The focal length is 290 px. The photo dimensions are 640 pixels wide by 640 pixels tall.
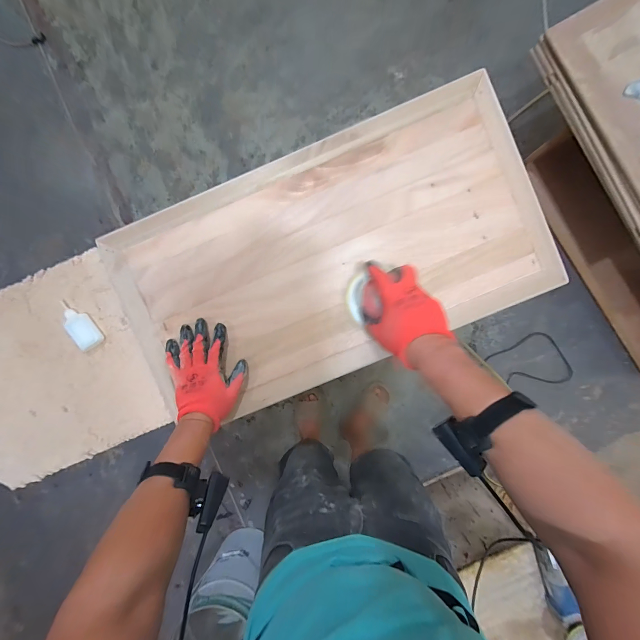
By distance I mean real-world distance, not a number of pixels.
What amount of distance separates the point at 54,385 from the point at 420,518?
0.733m

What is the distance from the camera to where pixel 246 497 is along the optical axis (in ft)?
4.279

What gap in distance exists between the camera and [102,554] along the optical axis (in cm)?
29.0

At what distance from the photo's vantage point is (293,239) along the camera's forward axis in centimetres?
51.3

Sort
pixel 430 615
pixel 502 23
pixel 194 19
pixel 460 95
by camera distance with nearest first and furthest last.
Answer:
1. pixel 430 615
2. pixel 460 95
3. pixel 502 23
4. pixel 194 19

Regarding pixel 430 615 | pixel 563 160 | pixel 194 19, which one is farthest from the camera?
pixel 194 19

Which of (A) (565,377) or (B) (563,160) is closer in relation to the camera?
(B) (563,160)

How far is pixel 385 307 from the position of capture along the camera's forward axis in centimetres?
41.7

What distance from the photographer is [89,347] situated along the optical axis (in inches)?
21.15

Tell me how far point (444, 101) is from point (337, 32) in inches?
45.40

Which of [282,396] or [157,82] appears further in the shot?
[157,82]

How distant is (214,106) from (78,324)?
4.042 feet

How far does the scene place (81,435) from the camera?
542 mm

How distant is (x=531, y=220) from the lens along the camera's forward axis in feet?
1.668

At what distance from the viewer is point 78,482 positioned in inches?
52.34

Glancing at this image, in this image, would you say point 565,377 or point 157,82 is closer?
point 565,377

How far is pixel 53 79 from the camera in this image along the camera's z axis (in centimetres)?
130.9

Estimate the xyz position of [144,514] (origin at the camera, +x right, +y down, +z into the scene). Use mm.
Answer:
(-196, 217, 325)

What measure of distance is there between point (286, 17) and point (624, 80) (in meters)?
1.269

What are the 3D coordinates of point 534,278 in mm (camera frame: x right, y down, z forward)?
(375, -73, 507)

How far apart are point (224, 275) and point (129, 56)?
59.84 inches

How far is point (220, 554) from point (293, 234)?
1.337m

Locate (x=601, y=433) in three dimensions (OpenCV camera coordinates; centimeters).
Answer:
(102.2, 41.3, 105.3)
